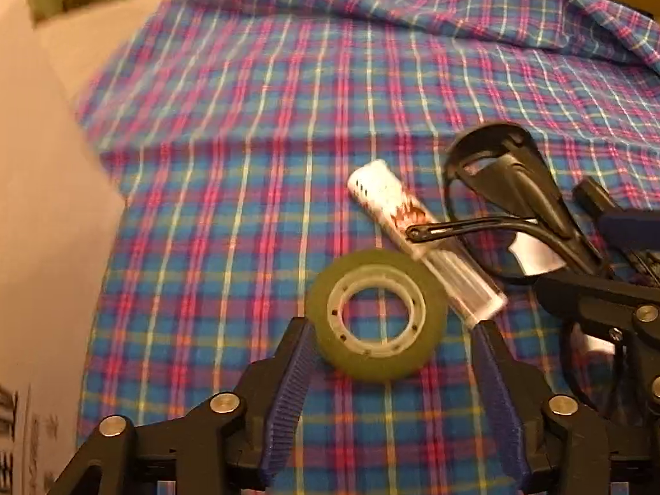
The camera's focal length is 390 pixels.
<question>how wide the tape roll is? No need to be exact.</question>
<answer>~49 mm</answer>
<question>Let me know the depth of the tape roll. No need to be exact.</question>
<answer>~122 mm</answer>
